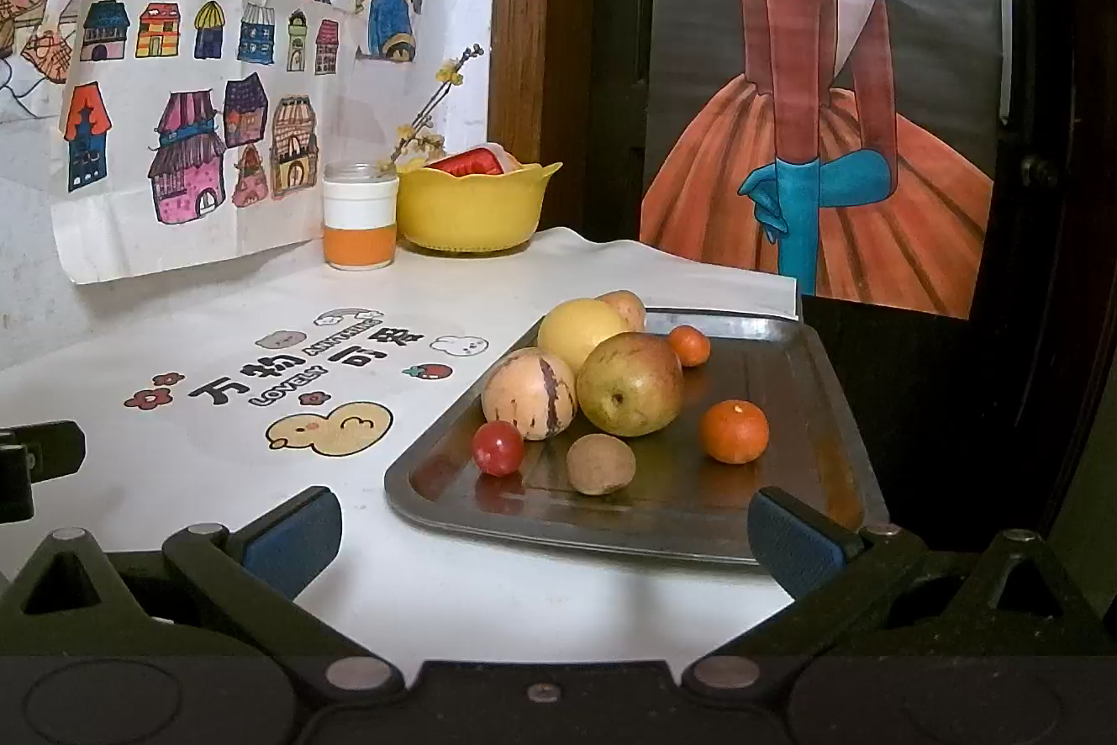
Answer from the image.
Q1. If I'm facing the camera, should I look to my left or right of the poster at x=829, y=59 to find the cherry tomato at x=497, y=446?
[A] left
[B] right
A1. B

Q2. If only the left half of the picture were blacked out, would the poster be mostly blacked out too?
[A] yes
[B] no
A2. B

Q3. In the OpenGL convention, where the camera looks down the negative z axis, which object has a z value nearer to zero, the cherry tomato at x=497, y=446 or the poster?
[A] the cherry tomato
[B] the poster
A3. A

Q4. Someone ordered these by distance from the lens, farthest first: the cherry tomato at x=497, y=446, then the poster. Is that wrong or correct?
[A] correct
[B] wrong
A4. B

